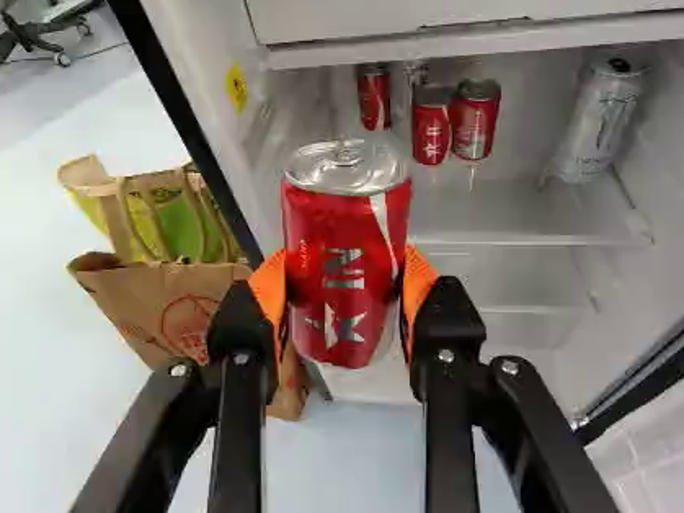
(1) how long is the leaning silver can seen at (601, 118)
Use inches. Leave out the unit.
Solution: 6.1
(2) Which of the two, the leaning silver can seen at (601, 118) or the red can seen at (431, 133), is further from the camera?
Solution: red can
